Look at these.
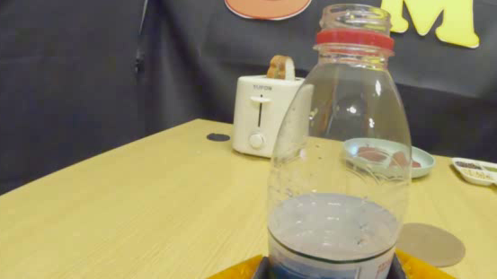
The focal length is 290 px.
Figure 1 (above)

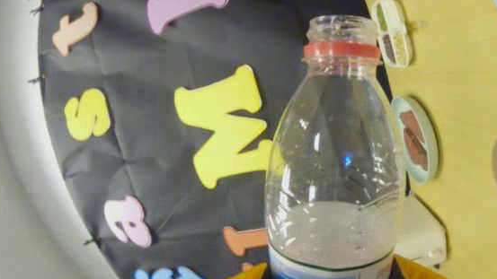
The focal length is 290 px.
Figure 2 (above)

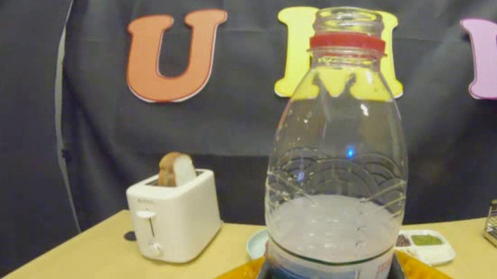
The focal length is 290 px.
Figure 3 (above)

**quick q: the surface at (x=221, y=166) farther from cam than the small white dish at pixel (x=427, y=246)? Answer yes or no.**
Yes.

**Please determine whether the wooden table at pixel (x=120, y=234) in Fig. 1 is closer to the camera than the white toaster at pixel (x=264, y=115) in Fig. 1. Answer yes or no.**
Yes.

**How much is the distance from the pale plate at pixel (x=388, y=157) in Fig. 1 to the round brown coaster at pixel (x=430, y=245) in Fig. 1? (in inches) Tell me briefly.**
About 10.9 in, straight-line.

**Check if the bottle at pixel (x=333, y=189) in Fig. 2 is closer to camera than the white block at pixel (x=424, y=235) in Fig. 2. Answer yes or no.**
Yes.

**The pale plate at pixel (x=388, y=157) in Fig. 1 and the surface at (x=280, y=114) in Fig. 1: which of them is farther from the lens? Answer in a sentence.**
The surface at (x=280, y=114) in Fig. 1 is more distant.

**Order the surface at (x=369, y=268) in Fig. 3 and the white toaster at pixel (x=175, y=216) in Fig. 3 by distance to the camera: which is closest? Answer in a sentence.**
The surface at (x=369, y=268) in Fig. 3 is closer.

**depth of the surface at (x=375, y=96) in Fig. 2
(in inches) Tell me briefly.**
Depth: 4.0 in.

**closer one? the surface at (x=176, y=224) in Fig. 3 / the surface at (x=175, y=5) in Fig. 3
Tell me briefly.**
Looks like the surface at (x=176, y=224) in Fig. 3.

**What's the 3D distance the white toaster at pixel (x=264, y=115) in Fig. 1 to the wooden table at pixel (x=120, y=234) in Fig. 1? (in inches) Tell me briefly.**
Best guess: 13.3 in.

